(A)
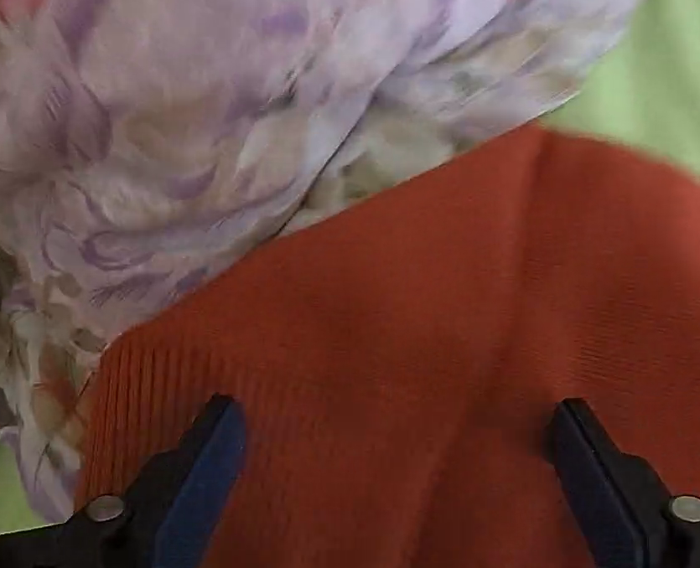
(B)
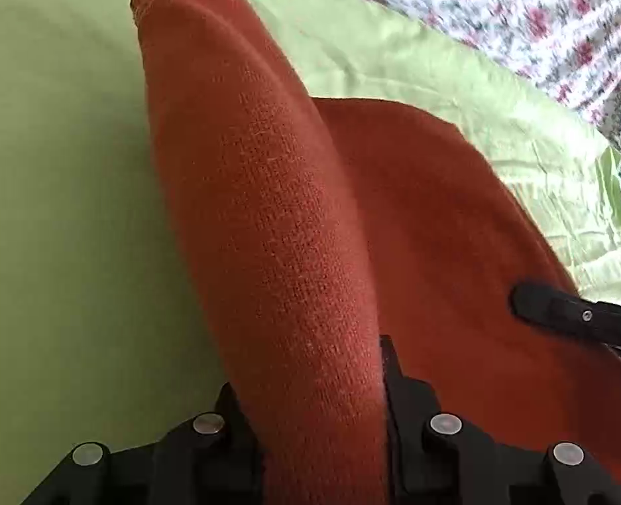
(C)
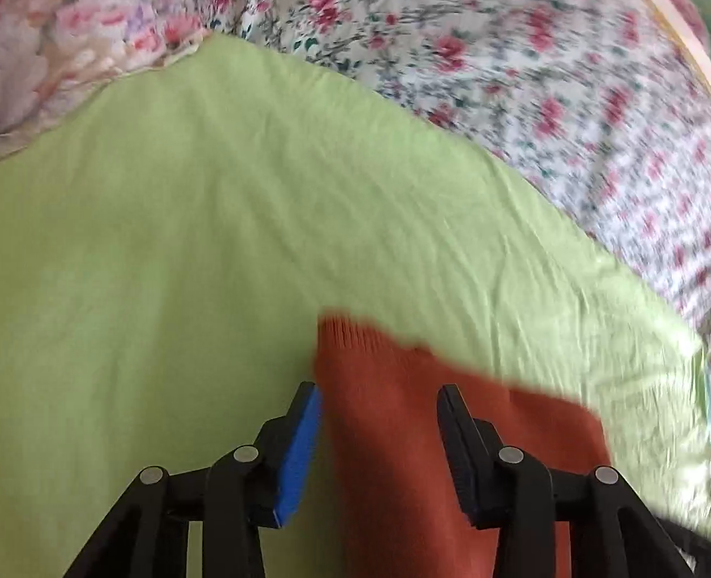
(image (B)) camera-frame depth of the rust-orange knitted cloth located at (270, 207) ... 10.4 cm
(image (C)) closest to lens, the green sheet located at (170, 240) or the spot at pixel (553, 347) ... the green sheet located at (170, 240)
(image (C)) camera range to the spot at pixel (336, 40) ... 29.4 cm
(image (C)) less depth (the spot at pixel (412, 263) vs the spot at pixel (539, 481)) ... the spot at pixel (539, 481)
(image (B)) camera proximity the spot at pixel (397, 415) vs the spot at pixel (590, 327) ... the spot at pixel (397, 415)
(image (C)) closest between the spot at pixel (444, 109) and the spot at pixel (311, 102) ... the spot at pixel (311, 102)
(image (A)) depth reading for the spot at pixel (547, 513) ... 11.2 cm
